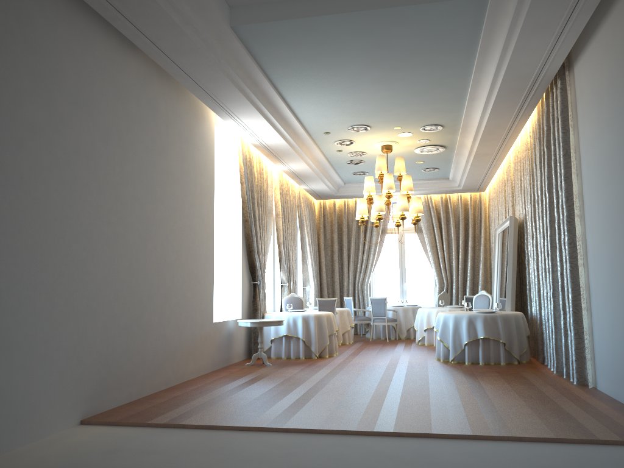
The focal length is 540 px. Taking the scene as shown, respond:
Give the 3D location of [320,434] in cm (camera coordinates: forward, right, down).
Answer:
(481, 7, 178)

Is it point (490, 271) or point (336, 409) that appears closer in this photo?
point (336, 409)

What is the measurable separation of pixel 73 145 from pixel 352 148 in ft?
23.7

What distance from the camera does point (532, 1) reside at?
5365mm

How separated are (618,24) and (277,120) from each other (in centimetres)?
526

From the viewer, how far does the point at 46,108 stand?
498 cm

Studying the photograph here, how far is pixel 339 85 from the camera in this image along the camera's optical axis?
8.14 m

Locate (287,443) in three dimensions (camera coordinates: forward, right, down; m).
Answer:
(4.53, -0.21, 1.75)

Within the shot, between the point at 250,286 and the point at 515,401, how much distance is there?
5.93 meters

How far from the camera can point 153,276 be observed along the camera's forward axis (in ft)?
22.5

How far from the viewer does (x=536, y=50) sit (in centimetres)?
645

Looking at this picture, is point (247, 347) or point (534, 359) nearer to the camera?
point (534, 359)

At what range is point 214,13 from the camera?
591 cm

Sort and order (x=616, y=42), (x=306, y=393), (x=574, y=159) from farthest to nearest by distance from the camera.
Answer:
(x=574, y=159) > (x=306, y=393) > (x=616, y=42)

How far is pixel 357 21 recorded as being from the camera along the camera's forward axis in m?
6.22

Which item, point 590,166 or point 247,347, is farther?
point 247,347

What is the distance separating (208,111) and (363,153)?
425cm

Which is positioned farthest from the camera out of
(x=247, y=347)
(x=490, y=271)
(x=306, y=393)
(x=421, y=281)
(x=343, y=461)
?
(x=421, y=281)

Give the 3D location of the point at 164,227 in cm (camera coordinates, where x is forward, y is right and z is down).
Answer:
(717, -196, -8)

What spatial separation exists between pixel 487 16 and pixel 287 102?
365 centimetres

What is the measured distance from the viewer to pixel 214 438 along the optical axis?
4.72 m

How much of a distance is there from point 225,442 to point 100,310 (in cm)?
210

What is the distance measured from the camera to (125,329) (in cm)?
615
